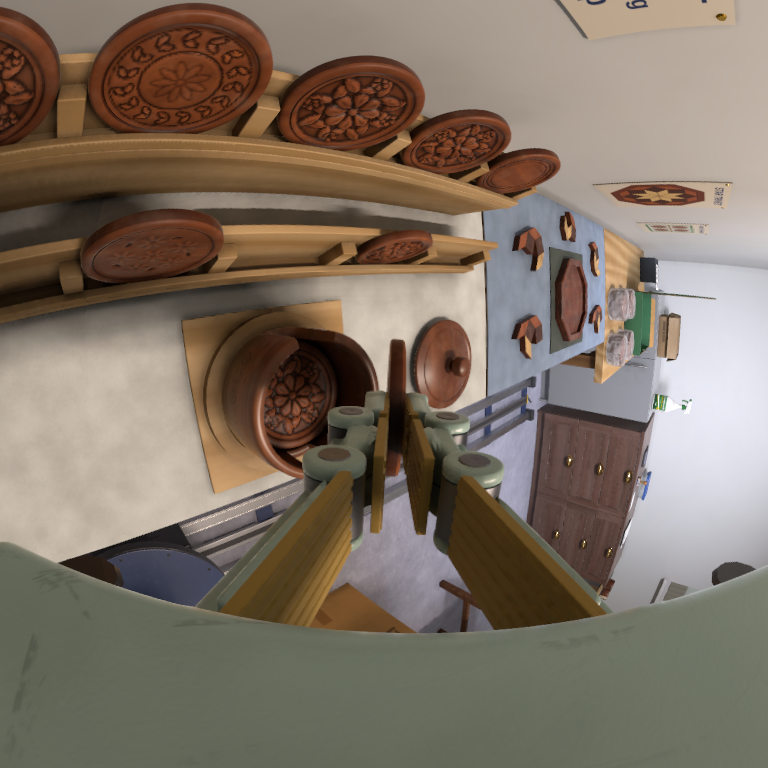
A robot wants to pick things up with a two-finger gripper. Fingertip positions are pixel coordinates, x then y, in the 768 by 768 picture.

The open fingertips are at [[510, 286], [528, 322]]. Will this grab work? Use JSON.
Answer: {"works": false, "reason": "finger_hits_object"}

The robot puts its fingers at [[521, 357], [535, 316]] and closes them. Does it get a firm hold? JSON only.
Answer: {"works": true}

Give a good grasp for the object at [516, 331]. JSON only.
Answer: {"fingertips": [[524, 362], [527, 310]]}

